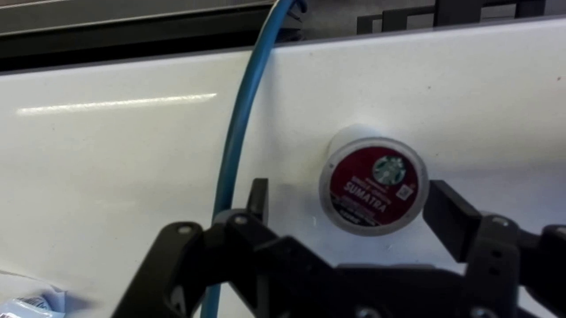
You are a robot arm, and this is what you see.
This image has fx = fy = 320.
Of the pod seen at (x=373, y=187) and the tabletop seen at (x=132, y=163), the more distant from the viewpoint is the tabletop.
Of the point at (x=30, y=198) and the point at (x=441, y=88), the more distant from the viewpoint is the point at (x=30, y=198).
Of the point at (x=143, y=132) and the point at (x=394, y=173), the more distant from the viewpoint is the point at (x=143, y=132).
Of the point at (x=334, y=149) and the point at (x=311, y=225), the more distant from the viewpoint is the point at (x=311, y=225).
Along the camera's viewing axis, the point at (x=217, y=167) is 7.7 inches out.
